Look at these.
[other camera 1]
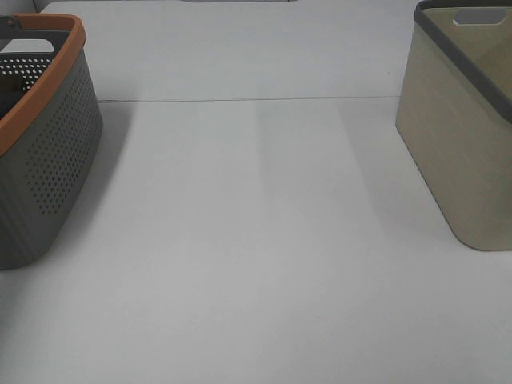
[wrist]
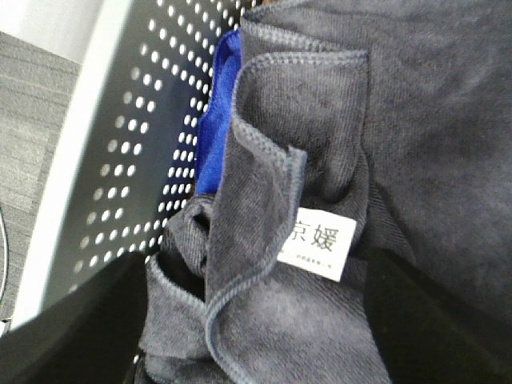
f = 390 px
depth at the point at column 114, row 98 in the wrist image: 152 millimeters
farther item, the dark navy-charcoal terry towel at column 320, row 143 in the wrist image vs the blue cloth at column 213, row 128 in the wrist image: The blue cloth
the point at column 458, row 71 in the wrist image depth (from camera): 178 millimeters
